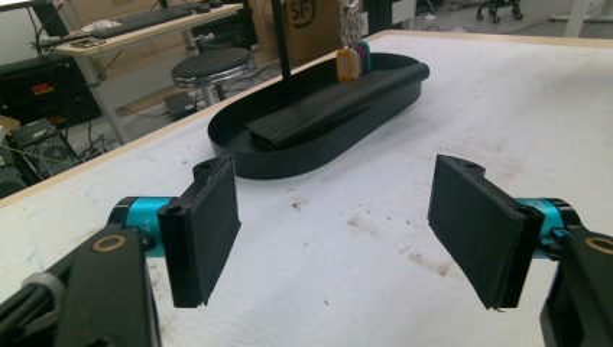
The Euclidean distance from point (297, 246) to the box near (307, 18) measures 257 cm.
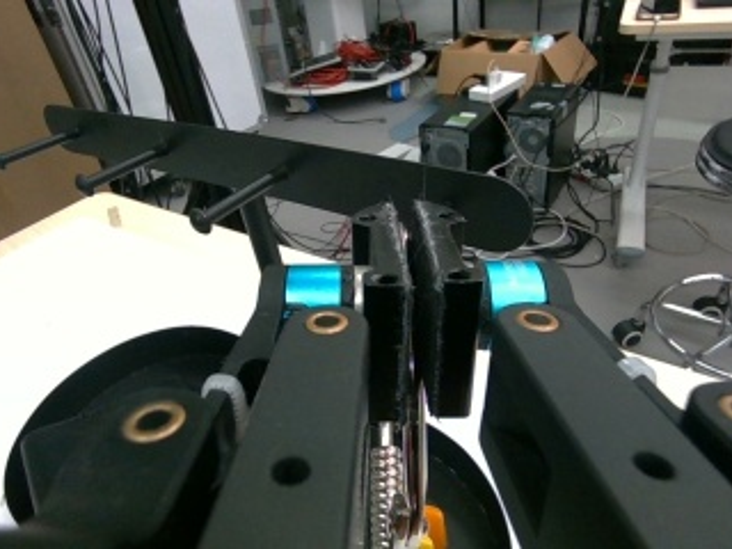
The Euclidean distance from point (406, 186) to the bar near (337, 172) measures 3 cm.
